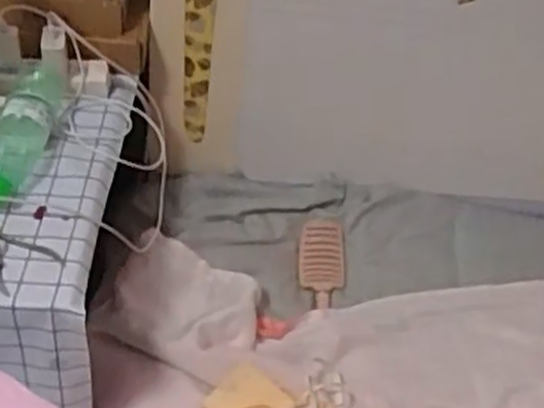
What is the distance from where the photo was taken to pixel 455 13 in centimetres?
114.7

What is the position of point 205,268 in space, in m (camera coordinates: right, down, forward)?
(-0.097, 0.094, 1.150)

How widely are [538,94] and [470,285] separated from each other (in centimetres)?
34.6

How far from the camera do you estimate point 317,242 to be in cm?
121.0

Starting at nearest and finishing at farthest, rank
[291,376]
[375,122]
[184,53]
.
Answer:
[291,376], [184,53], [375,122]

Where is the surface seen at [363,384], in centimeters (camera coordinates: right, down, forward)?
(12.6, 25.1, 108.0)

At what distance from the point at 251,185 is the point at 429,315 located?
34.6 centimetres

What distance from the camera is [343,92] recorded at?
4.373 ft

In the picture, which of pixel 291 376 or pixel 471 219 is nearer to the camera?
pixel 291 376

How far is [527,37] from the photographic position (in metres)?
1.19

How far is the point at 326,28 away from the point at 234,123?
0.31 meters

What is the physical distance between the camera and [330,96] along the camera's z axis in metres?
1.34

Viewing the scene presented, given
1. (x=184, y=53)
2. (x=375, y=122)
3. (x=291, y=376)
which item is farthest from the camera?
(x=375, y=122)

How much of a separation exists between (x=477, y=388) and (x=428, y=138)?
48.3cm

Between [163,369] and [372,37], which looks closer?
[163,369]

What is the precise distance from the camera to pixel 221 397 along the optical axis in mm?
1003

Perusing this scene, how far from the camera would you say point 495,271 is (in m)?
1.20

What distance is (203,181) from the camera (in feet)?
4.12

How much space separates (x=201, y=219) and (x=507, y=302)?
18.75 inches

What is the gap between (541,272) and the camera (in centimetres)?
118.1

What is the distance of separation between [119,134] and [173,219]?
20.3 cm

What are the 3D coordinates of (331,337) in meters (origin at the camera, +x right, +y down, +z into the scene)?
(0.083, 0.187, 1.096)
